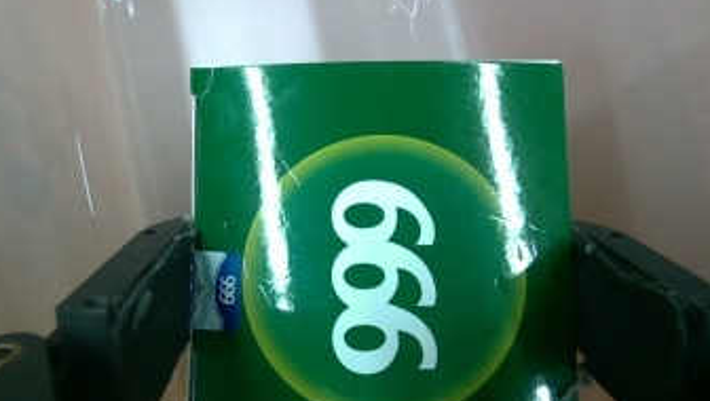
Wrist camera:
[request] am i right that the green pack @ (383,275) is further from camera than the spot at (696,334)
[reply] yes
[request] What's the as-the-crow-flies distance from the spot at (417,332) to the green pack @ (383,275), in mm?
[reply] 12 millimetres
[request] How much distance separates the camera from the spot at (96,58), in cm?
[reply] Maybe 18.4 centimetres.
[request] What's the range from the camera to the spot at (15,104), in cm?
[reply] About 18.3 centimetres from the camera.
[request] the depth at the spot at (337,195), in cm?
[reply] The spot at (337,195) sits about 9.0 centimetres away.
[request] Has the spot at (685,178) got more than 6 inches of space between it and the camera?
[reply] yes
